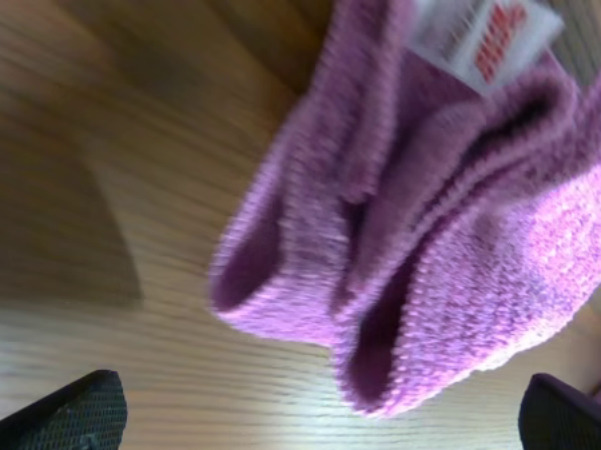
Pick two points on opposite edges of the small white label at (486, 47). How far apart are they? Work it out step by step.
Real span ≈ 3.1 cm
Endpoints: (410, 47), (546, 47)
Span in the image = 546 − 410 = 136 px
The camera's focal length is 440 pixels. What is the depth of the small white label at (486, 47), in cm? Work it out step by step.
Depth = focal length × real span / span in the image = 440 × 3.1 / 136 = 10.0 cm
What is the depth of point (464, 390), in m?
0.26
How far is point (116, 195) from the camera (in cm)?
9.8
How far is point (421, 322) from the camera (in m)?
0.11
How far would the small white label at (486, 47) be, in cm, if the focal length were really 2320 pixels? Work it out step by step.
Depth = focal length × real span / span in the image = 2320 × 3.1 / 136 = 52.9 cm
